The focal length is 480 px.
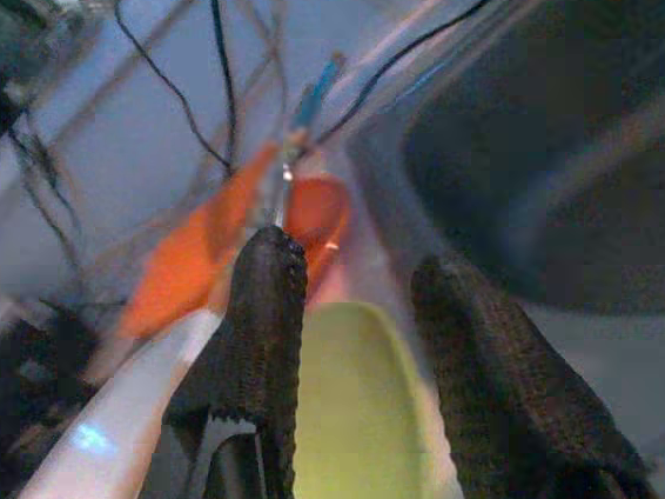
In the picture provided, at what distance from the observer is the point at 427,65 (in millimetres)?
450

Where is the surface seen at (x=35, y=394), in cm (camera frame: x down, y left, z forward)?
(15.9, 32.5, 50.9)

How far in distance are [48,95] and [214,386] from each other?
525 mm

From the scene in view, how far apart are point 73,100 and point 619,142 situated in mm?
530

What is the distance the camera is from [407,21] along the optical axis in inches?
17.91

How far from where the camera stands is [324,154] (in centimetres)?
49.4

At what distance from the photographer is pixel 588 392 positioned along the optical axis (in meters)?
0.064

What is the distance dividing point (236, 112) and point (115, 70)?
0.127 m

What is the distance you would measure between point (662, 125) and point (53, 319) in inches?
26.62

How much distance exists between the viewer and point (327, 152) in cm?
49.4

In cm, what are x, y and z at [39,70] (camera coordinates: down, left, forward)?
(-16.7, 27.3, 42.9)

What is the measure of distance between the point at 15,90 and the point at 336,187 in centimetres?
32.0

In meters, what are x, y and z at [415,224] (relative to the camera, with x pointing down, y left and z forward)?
(-0.016, -0.052, 0.297)

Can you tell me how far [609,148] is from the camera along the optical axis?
42.1cm

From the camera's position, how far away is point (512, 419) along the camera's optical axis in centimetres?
6.2

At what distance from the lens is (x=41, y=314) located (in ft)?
1.857

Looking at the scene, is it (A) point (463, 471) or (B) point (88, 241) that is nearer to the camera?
(A) point (463, 471)

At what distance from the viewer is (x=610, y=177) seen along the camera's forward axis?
1.380 feet

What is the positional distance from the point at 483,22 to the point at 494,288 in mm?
423

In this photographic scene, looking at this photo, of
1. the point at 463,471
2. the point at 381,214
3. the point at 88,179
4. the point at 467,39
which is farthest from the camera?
the point at 88,179

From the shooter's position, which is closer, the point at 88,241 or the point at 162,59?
the point at 162,59

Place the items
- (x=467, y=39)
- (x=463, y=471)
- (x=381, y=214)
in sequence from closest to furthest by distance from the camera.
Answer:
(x=463, y=471) < (x=381, y=214) < (x=467, y=39)

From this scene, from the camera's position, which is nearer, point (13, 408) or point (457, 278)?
point (457, 278)
